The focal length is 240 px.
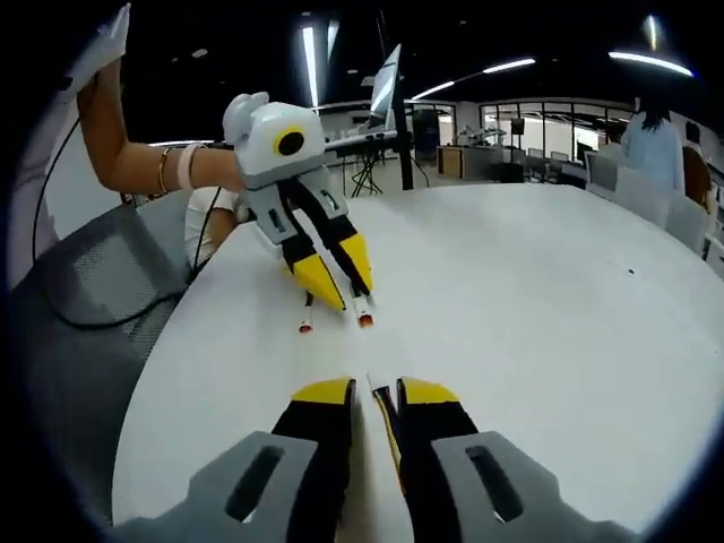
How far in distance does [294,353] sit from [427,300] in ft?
0.39

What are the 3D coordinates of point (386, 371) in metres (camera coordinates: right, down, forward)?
(0.010, 0.062, 0.145)

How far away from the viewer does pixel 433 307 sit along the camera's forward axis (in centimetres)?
19.3

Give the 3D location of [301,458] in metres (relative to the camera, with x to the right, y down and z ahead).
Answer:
(-0.020, 0.054, 0.053)

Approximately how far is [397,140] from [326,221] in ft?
1.42

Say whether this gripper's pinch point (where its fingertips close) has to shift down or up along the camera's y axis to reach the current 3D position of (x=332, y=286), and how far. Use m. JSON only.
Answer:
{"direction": "up", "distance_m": 0.046}

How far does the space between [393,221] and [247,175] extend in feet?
0.86

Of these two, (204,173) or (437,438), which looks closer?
(437,438)

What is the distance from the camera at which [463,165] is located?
3.93 metres

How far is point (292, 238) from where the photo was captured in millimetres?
187

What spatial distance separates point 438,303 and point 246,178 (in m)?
0.20

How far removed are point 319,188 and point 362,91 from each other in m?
5.84

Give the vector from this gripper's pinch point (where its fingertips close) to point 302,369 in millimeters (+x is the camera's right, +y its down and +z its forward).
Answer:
(-58, 10, 24)

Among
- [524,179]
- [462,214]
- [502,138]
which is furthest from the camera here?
[502,138]

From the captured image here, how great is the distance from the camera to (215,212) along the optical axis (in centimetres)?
64.4

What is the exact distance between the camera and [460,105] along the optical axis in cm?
470.1

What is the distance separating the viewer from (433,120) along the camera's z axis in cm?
451.8

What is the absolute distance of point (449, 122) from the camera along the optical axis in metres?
4.80

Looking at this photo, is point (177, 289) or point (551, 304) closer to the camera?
point (551, 304)

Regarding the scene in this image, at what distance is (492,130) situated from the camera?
152.43 inches

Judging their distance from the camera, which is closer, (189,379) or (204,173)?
(189,379)

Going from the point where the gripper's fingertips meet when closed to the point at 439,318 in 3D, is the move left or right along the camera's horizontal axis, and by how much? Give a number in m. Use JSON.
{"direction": "right", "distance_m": 0.043}

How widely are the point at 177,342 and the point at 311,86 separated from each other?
5.44 meters

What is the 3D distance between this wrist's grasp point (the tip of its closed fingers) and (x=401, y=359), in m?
0.03

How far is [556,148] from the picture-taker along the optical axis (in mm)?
3175

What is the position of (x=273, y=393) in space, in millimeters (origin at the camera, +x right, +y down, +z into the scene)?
(-65, 78, 135)

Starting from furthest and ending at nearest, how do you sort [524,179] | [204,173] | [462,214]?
[524,179] > [462,214] > [204,173]
